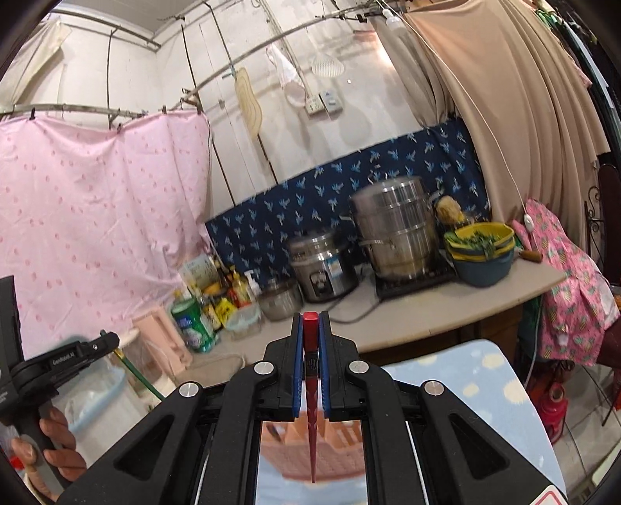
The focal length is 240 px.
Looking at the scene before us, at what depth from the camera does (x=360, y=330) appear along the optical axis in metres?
0.674

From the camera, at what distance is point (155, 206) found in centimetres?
97.0

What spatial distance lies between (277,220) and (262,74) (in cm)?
86.8

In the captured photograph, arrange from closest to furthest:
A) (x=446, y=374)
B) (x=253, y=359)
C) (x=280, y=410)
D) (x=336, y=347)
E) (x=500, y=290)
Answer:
(x=280, y=410) < (x=336, y=347) < (x=446, y=374) < (x=500, y=290) < (x=253, y=359)

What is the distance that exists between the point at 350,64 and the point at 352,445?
58.13 inches

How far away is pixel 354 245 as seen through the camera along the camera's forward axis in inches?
45.57

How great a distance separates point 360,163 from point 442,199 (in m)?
0.405

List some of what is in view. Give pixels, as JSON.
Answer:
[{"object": "basket", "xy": [330, 440]}, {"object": "green chopstick", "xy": [139, 376]}, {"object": "red chopstick", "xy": [311, 421]}]

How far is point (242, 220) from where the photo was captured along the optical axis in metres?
1.239

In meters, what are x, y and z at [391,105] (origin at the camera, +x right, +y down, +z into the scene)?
(0.409, -0.753, 1.020)

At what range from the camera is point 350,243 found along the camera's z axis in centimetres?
115.4

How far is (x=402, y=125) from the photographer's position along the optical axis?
1041mm

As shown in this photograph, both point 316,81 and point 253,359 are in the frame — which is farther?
point 316,81

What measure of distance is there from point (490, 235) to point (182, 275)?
1.310 m

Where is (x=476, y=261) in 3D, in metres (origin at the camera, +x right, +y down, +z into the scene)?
(0.468, 0.021, 0.569)

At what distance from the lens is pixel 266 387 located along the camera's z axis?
0.071 m

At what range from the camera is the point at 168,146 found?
1004 millimetres

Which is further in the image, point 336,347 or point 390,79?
point 390,79
